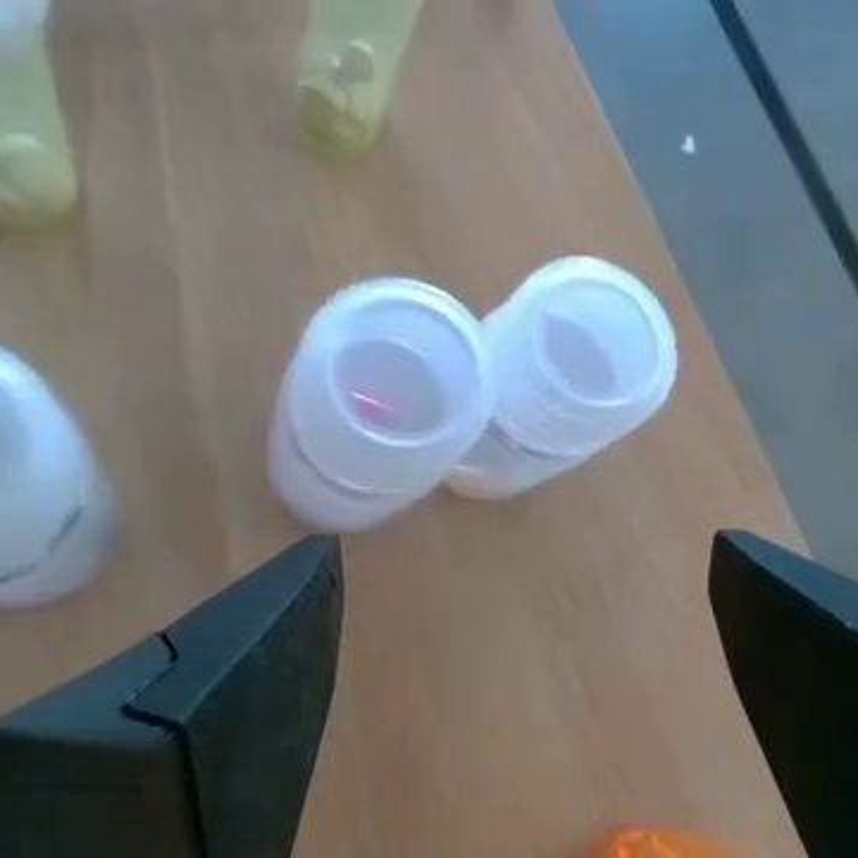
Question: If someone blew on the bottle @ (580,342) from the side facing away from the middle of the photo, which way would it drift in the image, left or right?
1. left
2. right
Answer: 1

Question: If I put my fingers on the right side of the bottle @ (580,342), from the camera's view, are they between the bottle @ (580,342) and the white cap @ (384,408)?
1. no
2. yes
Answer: 1

